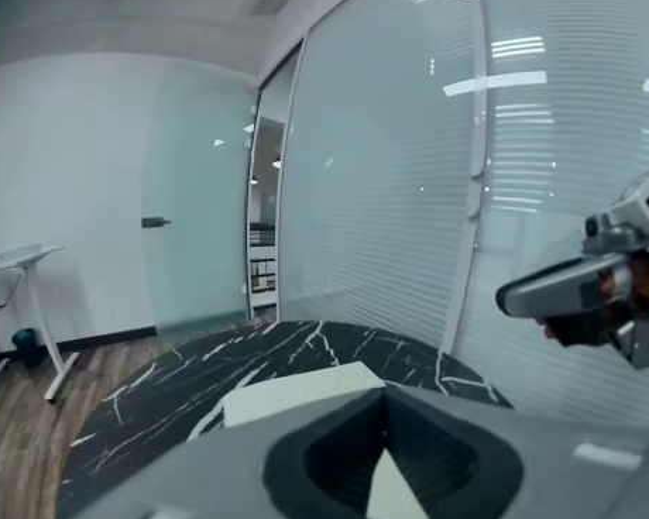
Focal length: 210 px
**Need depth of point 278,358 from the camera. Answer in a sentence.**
Looking through the camera, point 278,358 is about 18.7 inches away.

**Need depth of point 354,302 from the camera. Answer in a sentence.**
Looking through the camera, point 354,302 is about 31.4 inches away.

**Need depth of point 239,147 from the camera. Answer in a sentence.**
Looking through the camera, point 239,147 is about 73.0 inches away.

